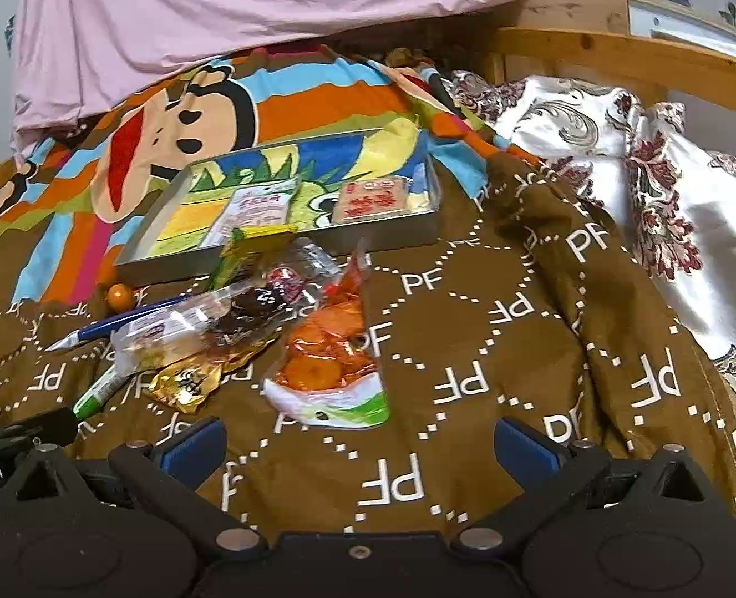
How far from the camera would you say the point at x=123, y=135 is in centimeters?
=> 57.1cm.
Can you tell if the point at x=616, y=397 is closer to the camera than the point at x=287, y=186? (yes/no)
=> Yes.
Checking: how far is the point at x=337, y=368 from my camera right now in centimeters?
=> 25.0cm.
